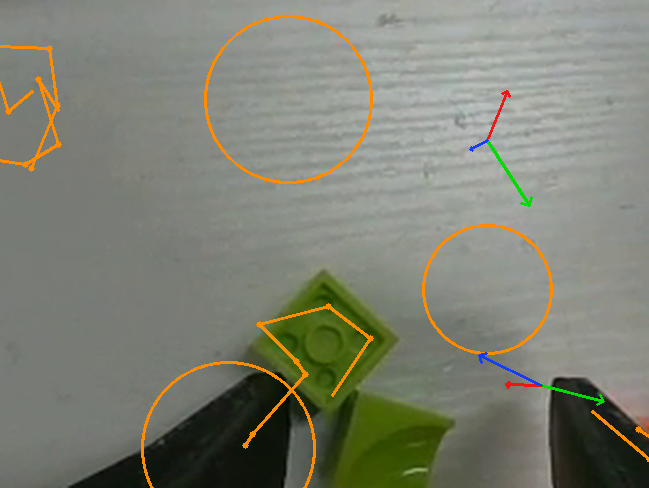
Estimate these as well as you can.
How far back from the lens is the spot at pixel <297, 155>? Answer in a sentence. In this image, the depth of the spot at pixel <297, 155> is roughly 0.160 m.
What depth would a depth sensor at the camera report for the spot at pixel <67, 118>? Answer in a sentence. The distance between the lens and the spot at pixel <67, 118> is 0.157 m.
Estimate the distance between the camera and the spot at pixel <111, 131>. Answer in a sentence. The spot at pixel <111, 131> sits 0.158 m from the camera.
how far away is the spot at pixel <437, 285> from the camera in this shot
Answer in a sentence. From the viewpoint of this photo, the spot at pixel <437, 285> is 0.160 m away.
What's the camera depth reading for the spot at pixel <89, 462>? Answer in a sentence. The z-distance from the camera to the spot at pixel <89, 462> is 0.153 m.
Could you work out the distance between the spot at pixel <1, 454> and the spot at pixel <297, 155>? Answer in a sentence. The estimated distance from the spot at pixel <297, 155> to the spot at pixel <1, 454> is 0.065 m.
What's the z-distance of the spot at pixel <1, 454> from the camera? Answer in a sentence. In camera coordinates, the spot at pixel <1, 454> has a depth of 0.152 m.
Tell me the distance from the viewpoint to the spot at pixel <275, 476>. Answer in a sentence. The range from the camera to the spot at pixel <275, 476> is 0.141 m.
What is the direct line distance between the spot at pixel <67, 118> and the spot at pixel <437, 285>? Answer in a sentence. The straight-line distance between the spot at pixel <67, 118> and the spot at pixel <437, 285> is 0.064 m.
